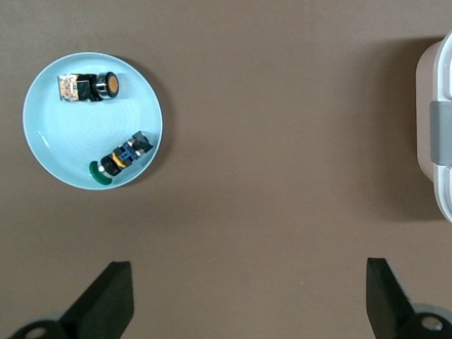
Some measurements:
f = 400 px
**Before grasping the switch at column 92, row 86, should you move the gripper right? Answer yes or no.**
No.

**In the gripper's own frame, what's the up/down move from the current aim to the switch at column 92, row 86? Round it.**
Up: 7 centimetres.

